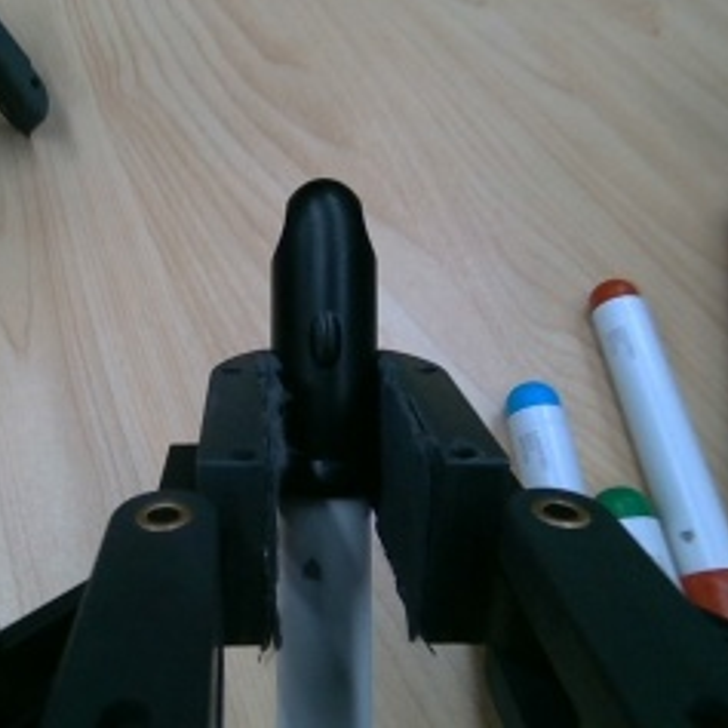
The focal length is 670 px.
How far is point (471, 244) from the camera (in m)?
0.225
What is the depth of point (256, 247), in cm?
22.1
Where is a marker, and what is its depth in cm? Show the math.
Location: (723, 588)
Edge pixels: (646, 475), (700, 453)
Size in pixels = sqrt((700 - 646)^2 + (475 - 453)^2) = 58 px
Actual size: about 1.4 cm
Depth = focal length * actual size / size in pixels = 670 * 1.4 / 58 = 16.2 cm
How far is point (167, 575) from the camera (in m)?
0.061
